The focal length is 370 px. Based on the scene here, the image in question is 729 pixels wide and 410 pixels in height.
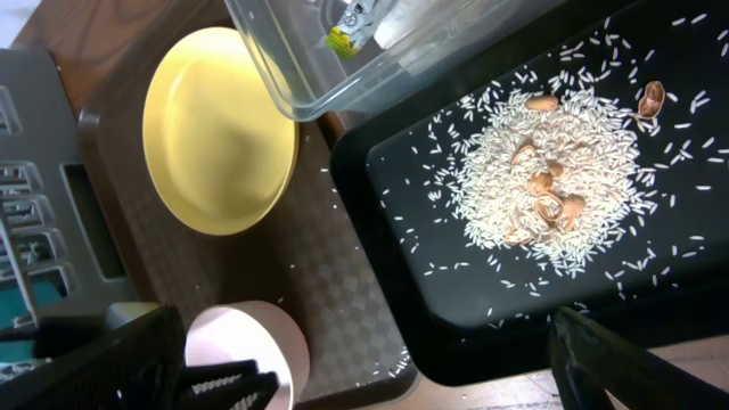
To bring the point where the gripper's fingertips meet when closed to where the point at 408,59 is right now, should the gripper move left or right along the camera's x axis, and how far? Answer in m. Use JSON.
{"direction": "right", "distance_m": 0.024}

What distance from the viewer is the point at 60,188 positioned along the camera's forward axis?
410 millimetres

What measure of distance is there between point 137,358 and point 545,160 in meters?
0.239

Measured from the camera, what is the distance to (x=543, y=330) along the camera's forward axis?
25.0 centimetres

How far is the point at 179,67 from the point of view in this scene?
0.348 m

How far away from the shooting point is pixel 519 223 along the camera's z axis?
249mm

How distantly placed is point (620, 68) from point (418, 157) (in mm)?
133

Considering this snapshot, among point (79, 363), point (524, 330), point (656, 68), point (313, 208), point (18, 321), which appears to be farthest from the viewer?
point (18, 321)

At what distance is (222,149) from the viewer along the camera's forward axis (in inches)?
13.86

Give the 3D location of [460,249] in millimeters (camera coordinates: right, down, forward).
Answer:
(72, 34, 268)

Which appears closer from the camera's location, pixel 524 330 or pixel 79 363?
pixel 79 363

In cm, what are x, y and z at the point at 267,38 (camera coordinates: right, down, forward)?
(-5.7, -10.1, 22.5)

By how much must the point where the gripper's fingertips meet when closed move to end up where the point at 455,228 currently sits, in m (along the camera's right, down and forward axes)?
(0.068, -0.017, 0.173)

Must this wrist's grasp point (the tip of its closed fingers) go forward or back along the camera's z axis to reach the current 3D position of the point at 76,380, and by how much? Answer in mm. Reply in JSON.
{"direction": "back", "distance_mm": 33}

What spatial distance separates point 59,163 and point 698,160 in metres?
0.576

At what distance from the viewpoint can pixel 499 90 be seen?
245mm

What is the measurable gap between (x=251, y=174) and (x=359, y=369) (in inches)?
7.79

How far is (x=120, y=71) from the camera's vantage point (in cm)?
39.5

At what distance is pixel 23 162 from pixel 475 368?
19.27 inches

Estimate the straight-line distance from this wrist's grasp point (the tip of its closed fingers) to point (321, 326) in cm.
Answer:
24.6

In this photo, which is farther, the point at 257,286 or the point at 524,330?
the point at 257,286

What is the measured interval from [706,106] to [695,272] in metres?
0.094

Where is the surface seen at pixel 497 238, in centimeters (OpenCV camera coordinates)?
(9.4, 2.4, 25.6)

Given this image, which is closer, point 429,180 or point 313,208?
point 429,180

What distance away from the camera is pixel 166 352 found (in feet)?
0.290

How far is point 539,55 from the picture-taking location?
0.233 metres

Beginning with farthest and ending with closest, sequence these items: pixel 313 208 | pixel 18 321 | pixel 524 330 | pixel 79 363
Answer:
pixel 18 321
pixel 313 208
pixel 524 330
pixel 79 363
